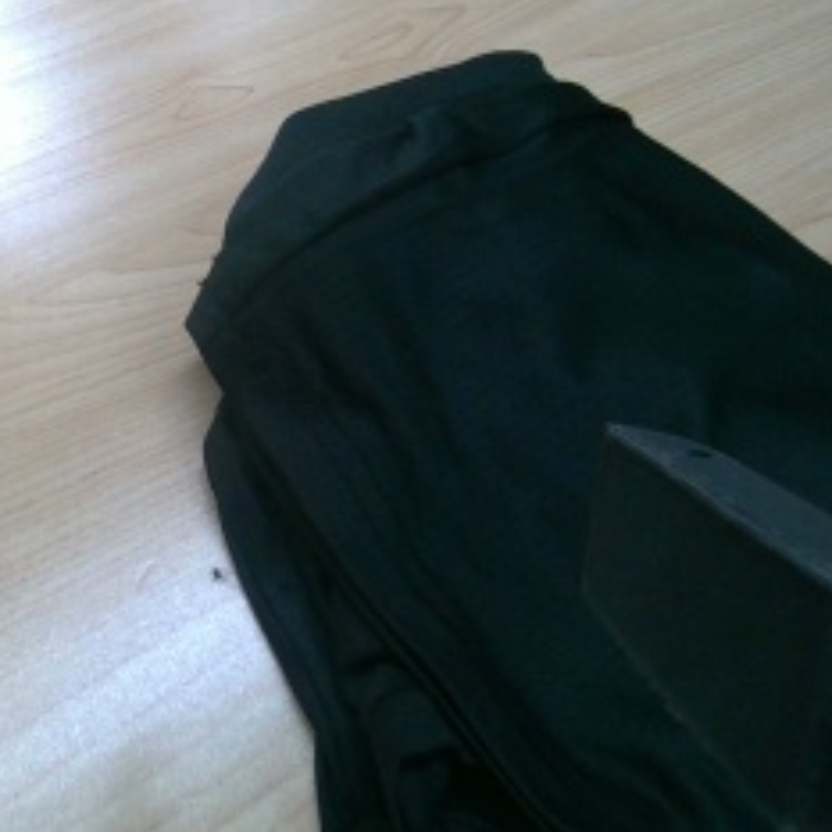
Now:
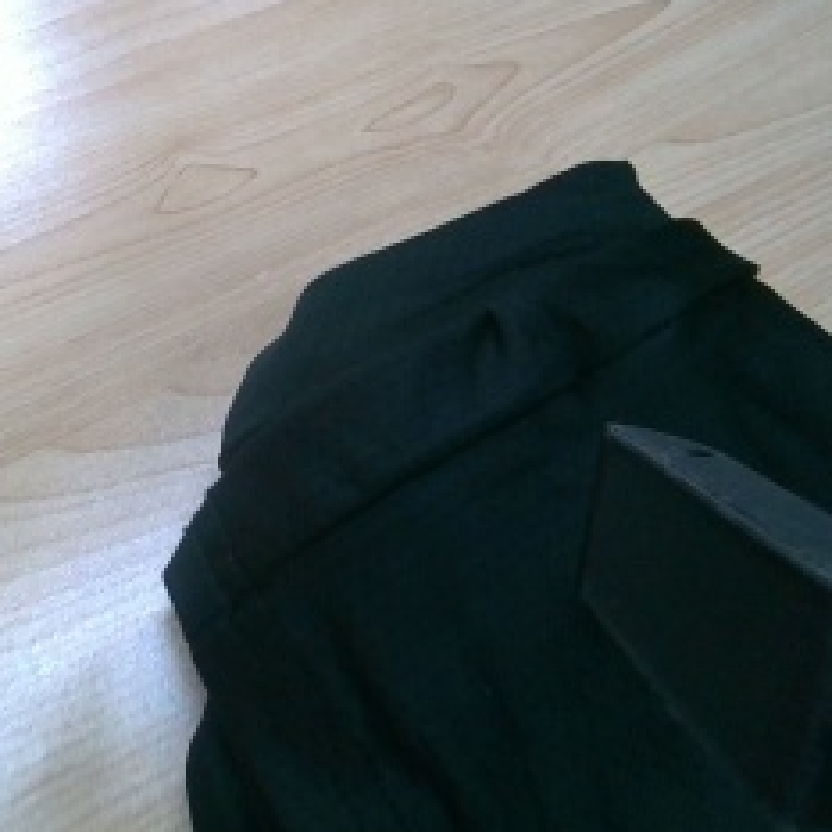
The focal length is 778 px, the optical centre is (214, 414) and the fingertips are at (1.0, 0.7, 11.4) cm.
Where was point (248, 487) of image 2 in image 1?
[240, 242]
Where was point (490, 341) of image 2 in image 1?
[408, 139]
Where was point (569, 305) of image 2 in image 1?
[464, 114]
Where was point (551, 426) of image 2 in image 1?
[451, 188]
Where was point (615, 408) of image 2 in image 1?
[499, 182]
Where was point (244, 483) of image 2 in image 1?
[238, 241]
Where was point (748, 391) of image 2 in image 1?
[604, 179]
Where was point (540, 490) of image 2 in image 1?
[443, 229]
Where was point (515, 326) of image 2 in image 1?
[423, 125]
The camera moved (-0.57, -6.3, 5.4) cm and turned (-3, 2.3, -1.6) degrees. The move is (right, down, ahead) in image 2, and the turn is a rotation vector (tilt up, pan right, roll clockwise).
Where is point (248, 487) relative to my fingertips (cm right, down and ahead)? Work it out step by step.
Same point in image 1: (240, 242)
Lens distortion: small
Without the rotation = (240, 242) rotated by (3, -2.3, 1.6) degrees = (214, 199)
Shift in y = 199 - 487 = -288 px
Pixels from centre = 199 - 414 = -215 px
Depth = (focal length × move down - pixels from centre × move ahead) / shift = (778 × (-6.3) - (-215) × 5.4) / (-288) = (-4901.4 - (-1161)) / (-288) = -3740.4 / (-288) = 13.0 cm
Right of the camera = (x - centre x) × depth / focal length = (248 - 214) × 13.0 / 778 = 0.6 cm
Down from the camera = (y - centre y) × depth / focal length = (487 - 414) × 13.0 / 778 = 1.2 cm
From the fingertips = (right, down, depth) - fingertips = (0.6, 1.2, 13.0) - (1.0, 0.7, 11.4) = (-0.4, 0.5, 1.6) cm
If I closed now, would that point be between the fingertips? maybe
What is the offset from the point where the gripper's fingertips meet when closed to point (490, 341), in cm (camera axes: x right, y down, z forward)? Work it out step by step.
Same point in image 1: (408, 139)
Lens distortion: small
Without the rotation = (408, 139) rotated by (3, -2.3, 1.6) degrees = (387, 100)
Shift in y = 100 - 341 = -241 px
Pixels from centre = 100 - 414 = -314 px
Depth = (focal length × move down - pixels from centre × move ahead) / shift = (778 × (-6.3) - (-314) × 5.4) / (-241) = (-4901.4 - (-1695.6)) / (-241) = -3205.8 / (-241) = 13.3 cm
Right of the camera = (x - centre x) × depth / focal length = (490 - 214) × 13.3 / 778 = 4.7 cm
Down from the camera = (y - centre y) × depth / focal length = (341 - 414) × 13.3 / 778 = -1.2 cm
From the fingertips = (right, down, depth) - fingertips = (4.7, -1.2, 13.3) - (1.0, 0.7, 11.4) = (3.7, -1.9, 1.9) cm
If I closed now, would that point be between the fingertips? no
